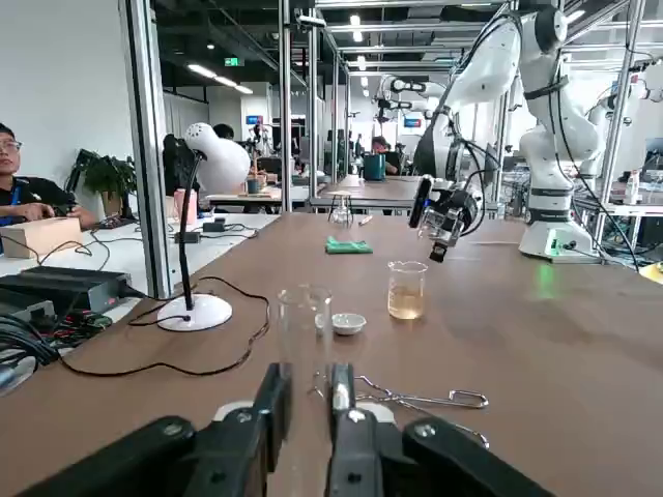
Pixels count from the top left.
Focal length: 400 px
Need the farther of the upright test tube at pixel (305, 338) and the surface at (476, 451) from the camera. upright test tube at pixel (305, 338)
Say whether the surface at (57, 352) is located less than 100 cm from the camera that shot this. yes
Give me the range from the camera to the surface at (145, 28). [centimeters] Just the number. 74.4
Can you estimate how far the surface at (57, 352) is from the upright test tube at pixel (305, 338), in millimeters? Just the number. 649
